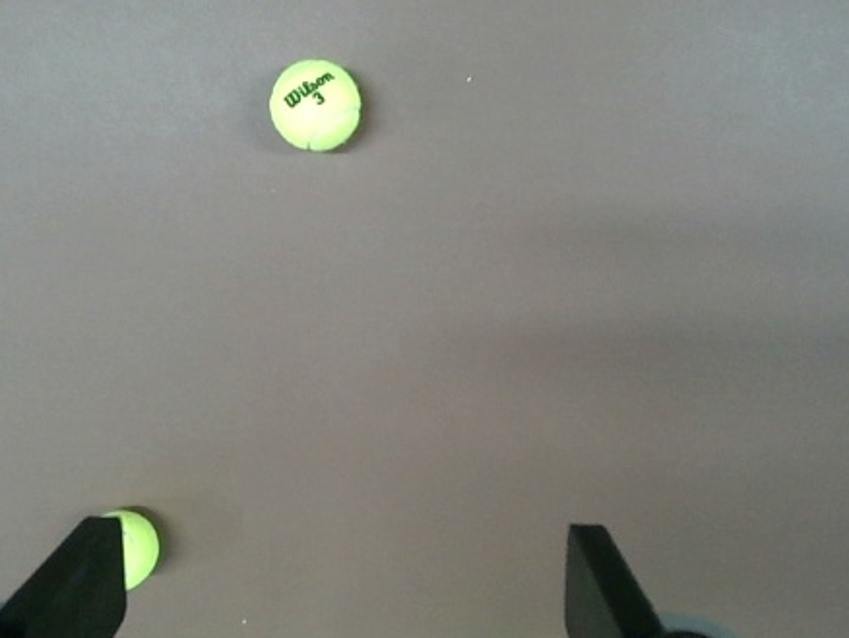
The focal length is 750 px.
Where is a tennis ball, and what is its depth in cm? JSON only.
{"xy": [316, 103], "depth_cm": 55.0}
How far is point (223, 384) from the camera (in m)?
0.656
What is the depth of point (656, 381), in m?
0.648
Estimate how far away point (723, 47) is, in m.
0.596
